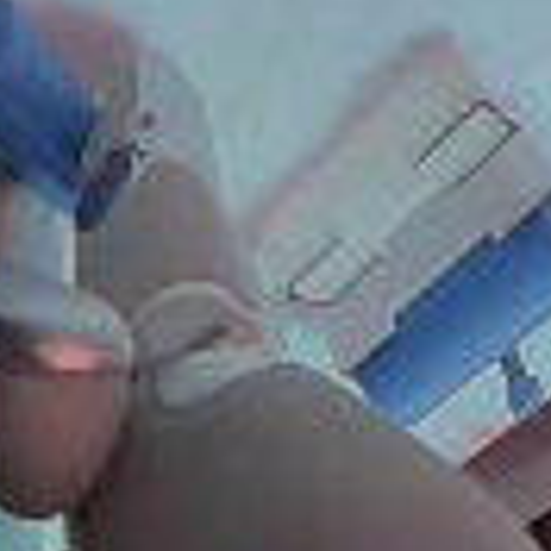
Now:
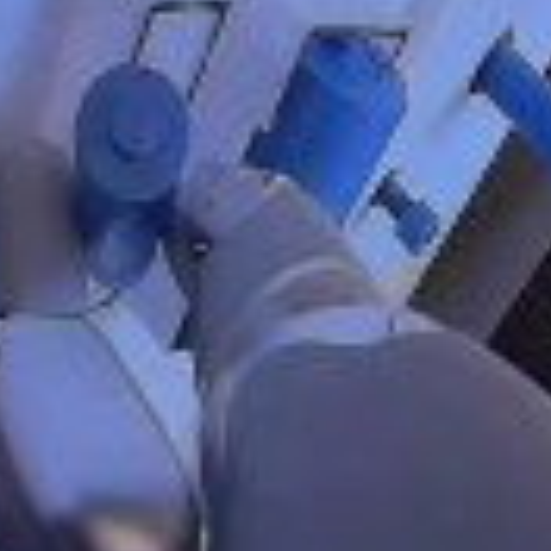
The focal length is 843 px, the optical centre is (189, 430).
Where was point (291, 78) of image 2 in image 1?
[531, 213]
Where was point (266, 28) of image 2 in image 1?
[523, 163]
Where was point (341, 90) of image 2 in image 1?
out of view
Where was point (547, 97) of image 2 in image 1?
out of view
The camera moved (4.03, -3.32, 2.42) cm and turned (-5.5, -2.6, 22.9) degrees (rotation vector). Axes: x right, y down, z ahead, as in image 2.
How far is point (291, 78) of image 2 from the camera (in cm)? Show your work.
Same point in image 1: (531, 213)
Lens distortion: too large to triangulate
Estimated depth ≈ 14.2 cm
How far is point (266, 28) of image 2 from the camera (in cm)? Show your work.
Same point in image 1: (523, 163)
Lens distortion: too large to triangulate
Estimated depth ≈ 13.3 cm
